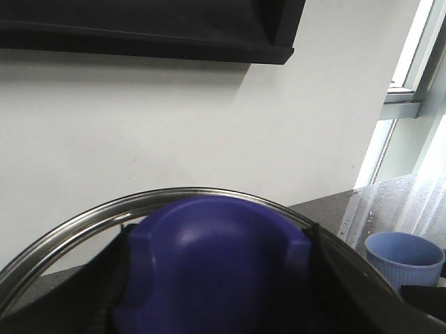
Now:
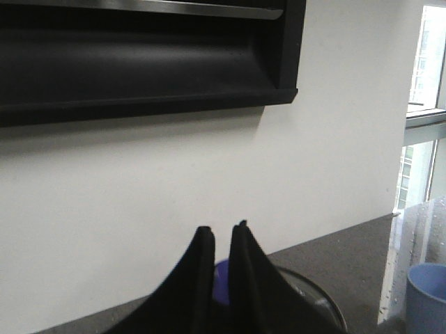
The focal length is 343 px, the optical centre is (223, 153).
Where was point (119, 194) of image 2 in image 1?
[69, 145]
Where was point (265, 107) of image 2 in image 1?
[251, 65]
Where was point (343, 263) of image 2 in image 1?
hidden
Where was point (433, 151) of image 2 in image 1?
[390, 130]
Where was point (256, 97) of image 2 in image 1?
[248, 52]
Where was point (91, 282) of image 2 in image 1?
[28, 242]
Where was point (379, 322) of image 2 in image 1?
hidden
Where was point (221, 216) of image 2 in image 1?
[186, 181]
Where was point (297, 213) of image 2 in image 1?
[265, 183]
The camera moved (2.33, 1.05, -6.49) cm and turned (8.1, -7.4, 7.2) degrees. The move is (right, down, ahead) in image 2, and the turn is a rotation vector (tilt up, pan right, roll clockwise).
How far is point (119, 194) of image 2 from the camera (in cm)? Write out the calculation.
Same point in image 1: (69, 145)
Lens distortion: small
Corrected for the turn = (69, 145) rotated by (-8.1, 7.4, -7.2) degrees = (121, 209)
Shift in y = 209 - 194 = 15 px
Pixels from centre = 209 - 153 = 56 px
Depth = (focal length * move down - pixels from centre * move ahead) / shift = (343 * 1.05 - 56 * (-6.49)) / 15 = (360.15 - (-363.44)) / 15 = 723.59 / 15 = 48.2 cm
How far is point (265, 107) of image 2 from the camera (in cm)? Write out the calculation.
Same point in image 1: (251, 65)
Lens distortion: small
Corrected for the turn = (251, 65) rotated by (-8.1, 7.4, -7.2) degrees = (287, 109)
Shift in x = 287 - 265 = 22 px
Pixels from centre = 287 - 223 = 64 px
Depth = (focal length * move right - pixels from centre * move ahead) / shift = (343 * 2.33 - 64 * (-6.49)) / 22 = (799.19 - (-415.36)) / 22 = 1214.55 / 22 = 55.2 cm
